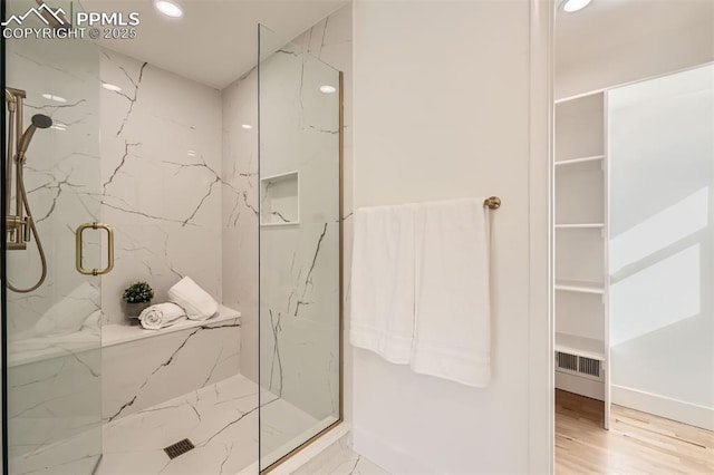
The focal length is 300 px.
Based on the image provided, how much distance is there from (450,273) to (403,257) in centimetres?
22

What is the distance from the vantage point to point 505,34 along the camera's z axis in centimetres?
111

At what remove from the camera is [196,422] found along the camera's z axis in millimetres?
1825

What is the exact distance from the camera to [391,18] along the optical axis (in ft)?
4.76

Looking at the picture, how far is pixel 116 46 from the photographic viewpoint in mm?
2012

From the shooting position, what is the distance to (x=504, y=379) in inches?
43.9

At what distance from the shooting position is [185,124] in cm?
242

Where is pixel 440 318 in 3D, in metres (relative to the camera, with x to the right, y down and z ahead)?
(0.34, 0.33, 1.20)

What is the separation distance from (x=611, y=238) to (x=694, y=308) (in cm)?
51

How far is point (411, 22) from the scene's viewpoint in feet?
4.53

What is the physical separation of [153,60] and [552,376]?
3.05m

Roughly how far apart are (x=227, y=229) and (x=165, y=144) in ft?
2.61

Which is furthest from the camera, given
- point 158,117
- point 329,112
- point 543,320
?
point 158,117

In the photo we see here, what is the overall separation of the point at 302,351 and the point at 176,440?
0.94 meters

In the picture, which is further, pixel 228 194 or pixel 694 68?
pixel 228 194

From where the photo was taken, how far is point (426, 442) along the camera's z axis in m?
1.33

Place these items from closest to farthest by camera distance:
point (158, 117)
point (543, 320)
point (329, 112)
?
point (543, 320) < point (329, 112) < point (158, 117)

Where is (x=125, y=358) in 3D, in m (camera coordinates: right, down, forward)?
(-1.45, 0.76, 1.85)

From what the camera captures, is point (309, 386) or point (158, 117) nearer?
point (309, 386)

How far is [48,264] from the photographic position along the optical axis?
3.57ft

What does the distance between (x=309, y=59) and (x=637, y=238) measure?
2.09m

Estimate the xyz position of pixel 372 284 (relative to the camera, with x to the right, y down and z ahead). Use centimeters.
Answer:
(7, 23, 142)

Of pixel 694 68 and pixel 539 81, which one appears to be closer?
pixel 539 81
